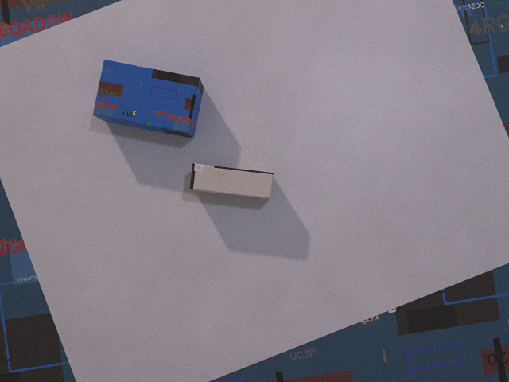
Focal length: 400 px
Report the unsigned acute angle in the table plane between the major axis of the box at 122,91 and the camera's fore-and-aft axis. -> 78 deg
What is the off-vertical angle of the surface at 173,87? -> 90 deg
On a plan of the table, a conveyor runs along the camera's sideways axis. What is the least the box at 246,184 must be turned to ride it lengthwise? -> 7 deg
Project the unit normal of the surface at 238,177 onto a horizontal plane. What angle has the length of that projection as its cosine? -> 90 deg
